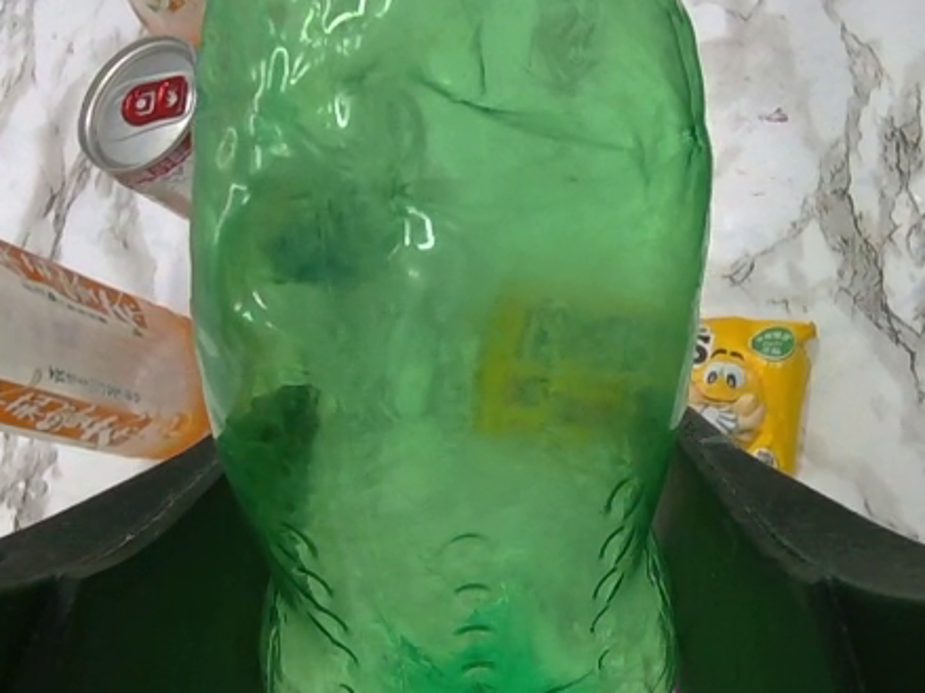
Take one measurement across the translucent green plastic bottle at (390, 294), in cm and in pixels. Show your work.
Actual size ≈ 4.9 cm
Opposite edges: (194, 294), (694, 294)
Size in pixels = 694 − 194 = 500 px
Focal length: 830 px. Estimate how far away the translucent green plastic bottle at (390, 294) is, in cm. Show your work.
Distance from the camera = focal length × actual size / size in pixels = 830 × 4.9 / 500 = 8.1 cm
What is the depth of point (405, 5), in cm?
7.2
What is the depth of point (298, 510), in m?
0.08
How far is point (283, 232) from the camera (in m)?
0.07
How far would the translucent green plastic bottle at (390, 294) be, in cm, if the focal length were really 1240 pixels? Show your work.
Distance from the camera = focal length × actual size / size in pixels = 1240 × 4.9 / 500 = 12.2 cm
